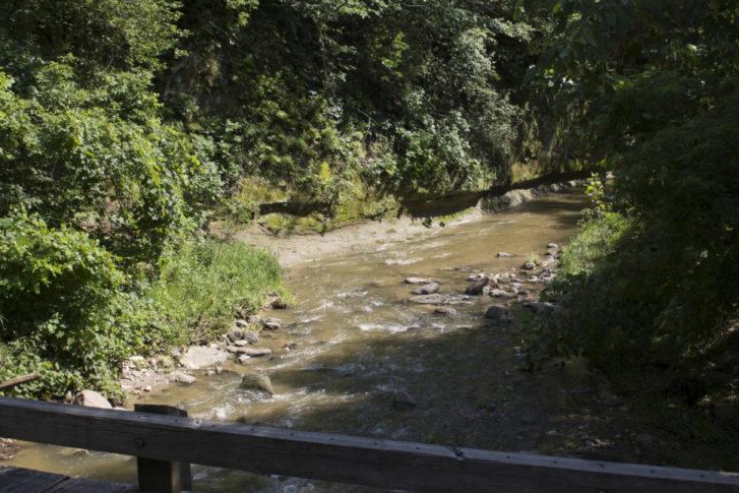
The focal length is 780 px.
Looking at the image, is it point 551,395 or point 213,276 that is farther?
point 213,276

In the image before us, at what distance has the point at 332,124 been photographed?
16.5m

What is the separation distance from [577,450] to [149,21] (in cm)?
924

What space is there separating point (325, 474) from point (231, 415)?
16.4ft

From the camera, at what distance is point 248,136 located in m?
15.0

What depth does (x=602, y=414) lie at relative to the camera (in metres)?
7.24

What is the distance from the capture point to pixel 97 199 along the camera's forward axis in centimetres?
938

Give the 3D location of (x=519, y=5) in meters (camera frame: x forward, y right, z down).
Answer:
(4.73, 0.92, -1.47)

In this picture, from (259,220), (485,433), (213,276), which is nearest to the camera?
(485,433)

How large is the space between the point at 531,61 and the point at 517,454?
20.1m

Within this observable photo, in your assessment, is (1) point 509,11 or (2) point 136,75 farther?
(1) point 509,11

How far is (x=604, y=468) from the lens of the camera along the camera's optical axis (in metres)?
2.80

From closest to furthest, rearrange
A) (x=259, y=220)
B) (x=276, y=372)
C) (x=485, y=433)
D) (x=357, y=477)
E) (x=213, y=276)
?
(x=357, y=477) → (x=485, y=433) → (x=276, y=372) → (x=213, y=276) → (x=259, y=220)

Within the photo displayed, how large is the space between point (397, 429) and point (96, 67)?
7.50 m

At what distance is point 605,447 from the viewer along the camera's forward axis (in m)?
6.57

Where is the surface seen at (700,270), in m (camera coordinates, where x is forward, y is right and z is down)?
(6.21, 2.65, 0.20)

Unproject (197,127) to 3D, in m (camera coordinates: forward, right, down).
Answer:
(13.98, -3.08, -2.14)

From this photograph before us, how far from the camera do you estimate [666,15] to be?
4734mm

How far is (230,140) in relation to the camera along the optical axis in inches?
578

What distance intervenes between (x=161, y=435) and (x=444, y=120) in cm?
1610

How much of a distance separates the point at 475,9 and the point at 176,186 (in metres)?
12.3

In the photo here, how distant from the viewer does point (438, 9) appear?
1803cm

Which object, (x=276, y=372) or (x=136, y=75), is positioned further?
(x=136, y=75)
